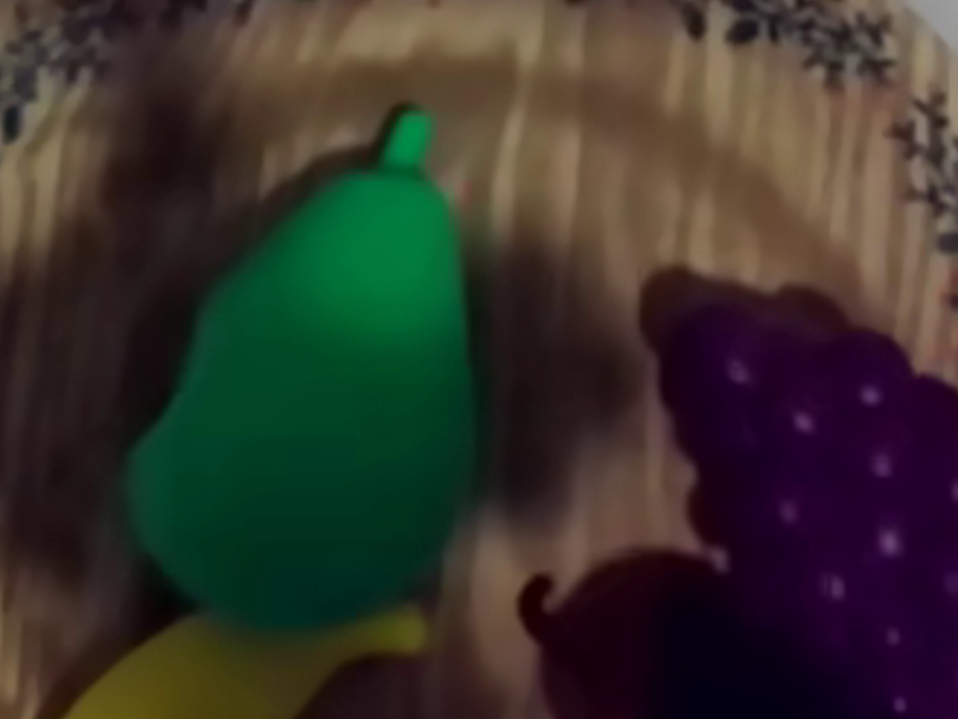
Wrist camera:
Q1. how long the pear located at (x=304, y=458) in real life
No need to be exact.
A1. 0.08 metres.

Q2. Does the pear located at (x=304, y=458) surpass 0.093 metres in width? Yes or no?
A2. No.

